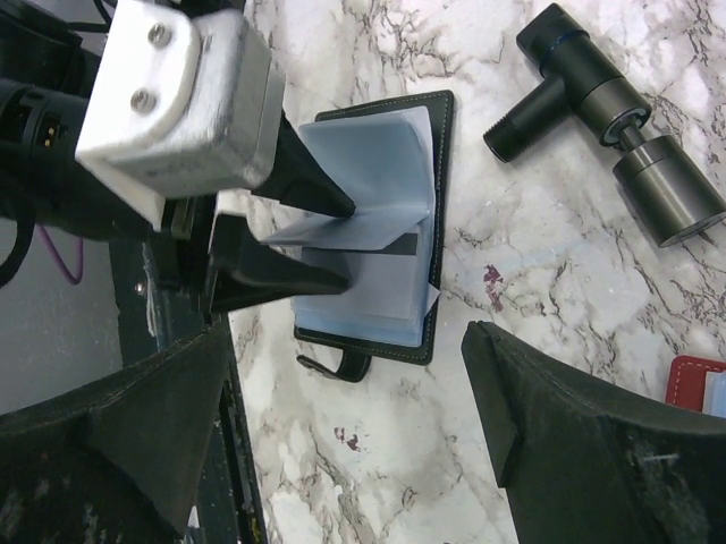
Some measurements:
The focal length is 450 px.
Prompt: Seen from the camera, does reaching the black T-shaped metal cylinder at <601, 102> from its left put the hand between the raised leaf at <363, 227> and the black T-shaped metal cylinder at <601, 102>?
Response: yes

Prompt: If the photo were rotated 180 degrees, which side of the black T-shaped metal cylinder at <601, 102> would the raised leaf at <363, 227> be on, left or right?
Response: right

